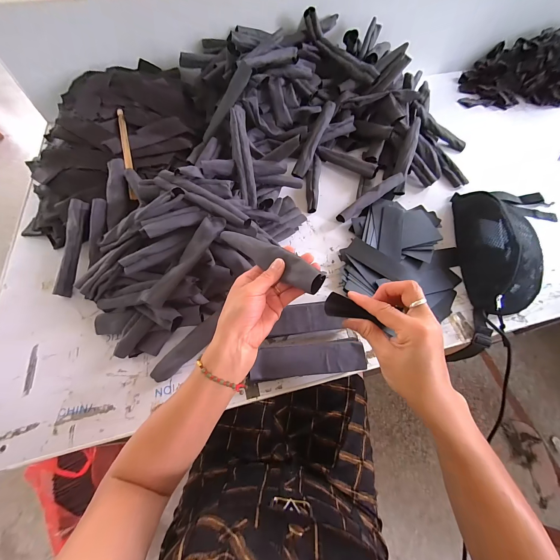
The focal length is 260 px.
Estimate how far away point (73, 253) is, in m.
0.47
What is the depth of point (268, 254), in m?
0.34
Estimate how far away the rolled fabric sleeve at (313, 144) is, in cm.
62.5
